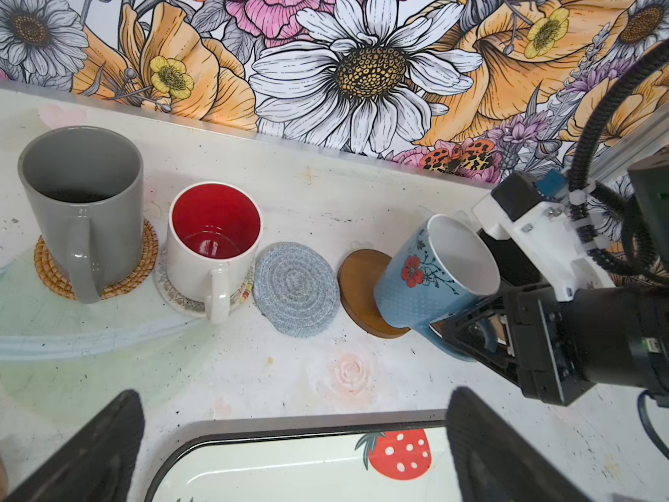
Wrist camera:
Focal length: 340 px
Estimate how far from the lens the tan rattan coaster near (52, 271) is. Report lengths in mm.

311

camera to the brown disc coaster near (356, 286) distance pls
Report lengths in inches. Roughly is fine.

16

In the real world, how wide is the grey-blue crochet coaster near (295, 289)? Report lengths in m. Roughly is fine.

0.10

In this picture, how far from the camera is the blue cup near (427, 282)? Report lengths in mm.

296

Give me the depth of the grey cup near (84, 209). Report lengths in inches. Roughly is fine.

9

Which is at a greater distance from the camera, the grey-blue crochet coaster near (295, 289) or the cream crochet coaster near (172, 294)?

grey-blue crochet coaster

